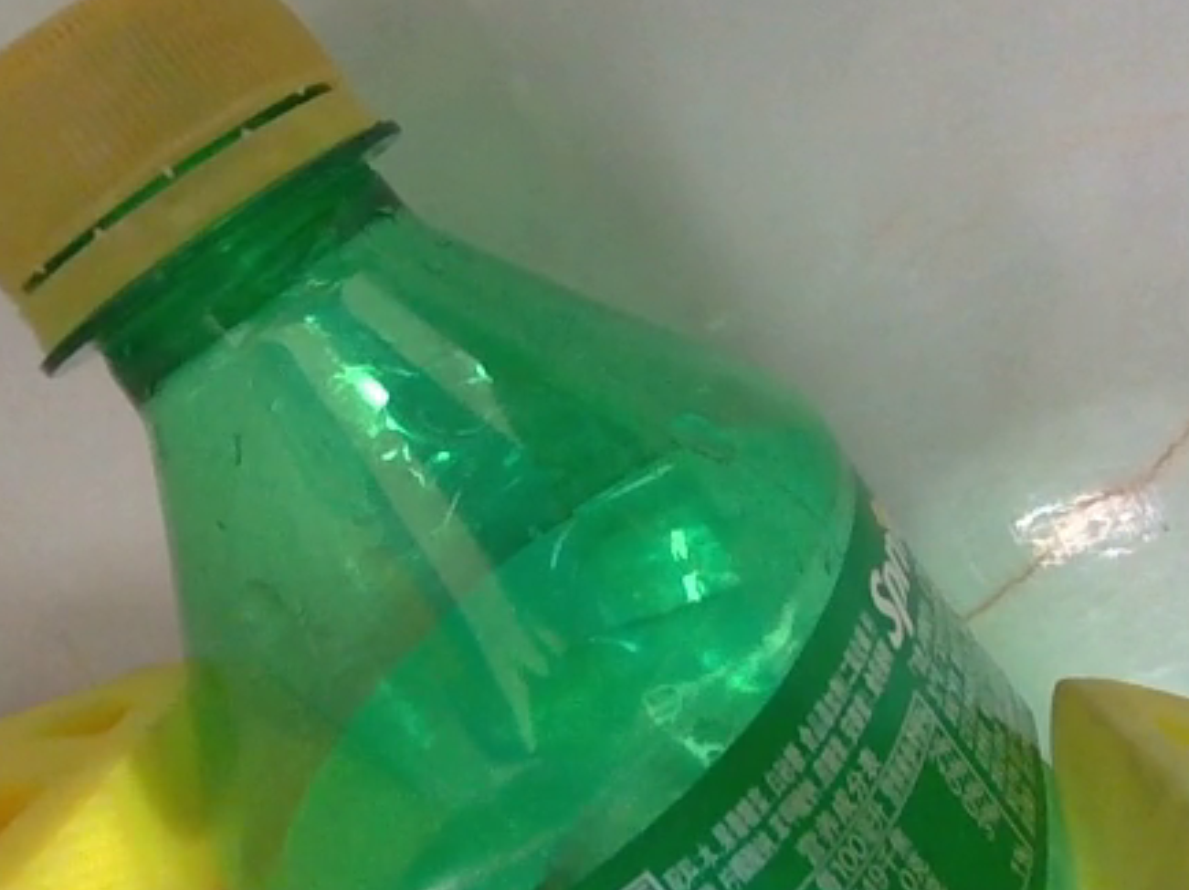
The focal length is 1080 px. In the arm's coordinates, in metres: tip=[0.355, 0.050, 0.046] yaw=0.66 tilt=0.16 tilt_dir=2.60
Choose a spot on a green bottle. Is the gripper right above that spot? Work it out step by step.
Green bottle: at (584, 595)
Going straight down, the gripper lands at: (663, 552)
Gap right in the picture ≈ -0.003 m
Gap up in the picture ≈ 0.027 m, after correcting for the viewing angle (in raw pixels, the point is below the landing spot)
Picture right, in the arm's axes = (cos(yaw), sin(yaw)) = (cos(0.66), sin(0.66)) = (0.790, 0.613)
Picture up, in the arm's axes = (-sin(yaw), cos(yaw)) = (-0.613, 0.790)
Move = gap right × picture right + gap up × picture up = -0.003 × (0.790, 0.613) + 0.027 × (-0.613, 0.790) = (-0.019, 0.019) m
New position = tip + move = (0.355, 0.050) + (-0.019, 0.019) = (0.336, 0.069) m
Length of the move = √((-0.019)² + 0.019²) = 0.027 m
Lined up (within 0.02 m)? 0.027 ≥ 0.02, so no
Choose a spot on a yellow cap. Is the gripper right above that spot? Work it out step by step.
Yellow cap: at (132, 124)
Going straight down, the gripper lands at: (663, 552)
Gap right in the picture ≈ -0.033 m
Gap up in the picture ≈ 0.054 m
Picture right, in the arm's axes = (cos(yaw), sin(yaw)) = (cos(0.66), sin(0.66)) = (0.790, 0.613)
Picture up, in the arm's axes = (-sin(yaw), cos(yaw)) = (-0.613, 0.790)
Move = gap right × picture right + gap up × picture up = -0.033 × (0.790, 0.613) + 0.054 × (-0.613, 0.790) = (-0.059, 0.022) m
New position = tip + move = (0.355, 0.050) + (-0.059, 0.022) = (0.296, 0.072) m
Length of the move = √((-0.059)² + 0.022²) = 0.063 m
Lined up (within 0.02 m)? 0.063 ≥ 0.02, so no
